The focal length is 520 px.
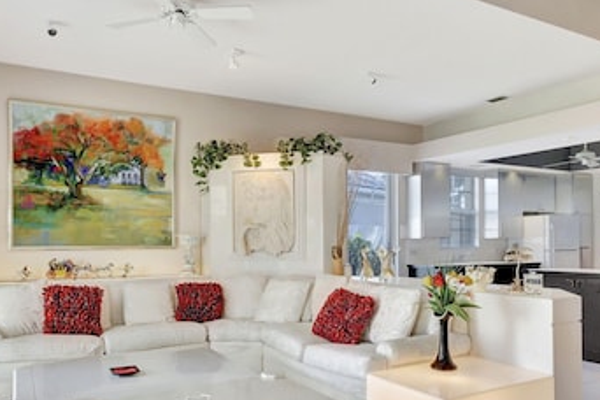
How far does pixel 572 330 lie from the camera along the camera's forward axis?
3.50 metres

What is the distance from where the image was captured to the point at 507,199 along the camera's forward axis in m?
8.89

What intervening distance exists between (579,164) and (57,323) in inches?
287

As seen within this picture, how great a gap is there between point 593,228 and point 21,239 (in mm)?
9265

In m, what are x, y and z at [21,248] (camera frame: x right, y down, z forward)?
(-2.73, 0.48, 5.03)

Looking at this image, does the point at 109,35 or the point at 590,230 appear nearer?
the point at 109,35

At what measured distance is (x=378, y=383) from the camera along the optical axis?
3290 mm

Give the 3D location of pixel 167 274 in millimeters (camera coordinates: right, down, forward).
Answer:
(-1471, 838, 5687)

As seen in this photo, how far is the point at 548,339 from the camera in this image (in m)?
3.30

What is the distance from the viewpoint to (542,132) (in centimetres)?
570

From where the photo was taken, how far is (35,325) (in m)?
4.40

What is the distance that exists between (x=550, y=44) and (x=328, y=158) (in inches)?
88.8

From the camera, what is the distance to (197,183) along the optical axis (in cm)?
595

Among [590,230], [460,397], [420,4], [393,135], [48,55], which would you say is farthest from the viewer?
[590,230]

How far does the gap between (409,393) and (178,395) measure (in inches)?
53.6

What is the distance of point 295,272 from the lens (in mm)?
5638

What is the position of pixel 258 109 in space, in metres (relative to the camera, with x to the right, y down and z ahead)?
(-0.51, -1.08, 6.50)

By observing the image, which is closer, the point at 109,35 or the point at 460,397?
the point at 460,397

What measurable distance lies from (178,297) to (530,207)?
663 centimetres

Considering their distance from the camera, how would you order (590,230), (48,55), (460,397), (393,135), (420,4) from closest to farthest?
(460,397) < (420,4) < (48,55) < (393,135) < (590,230)

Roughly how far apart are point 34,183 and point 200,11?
111 inches

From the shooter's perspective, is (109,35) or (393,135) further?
(393,135)

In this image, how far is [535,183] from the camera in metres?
9.25
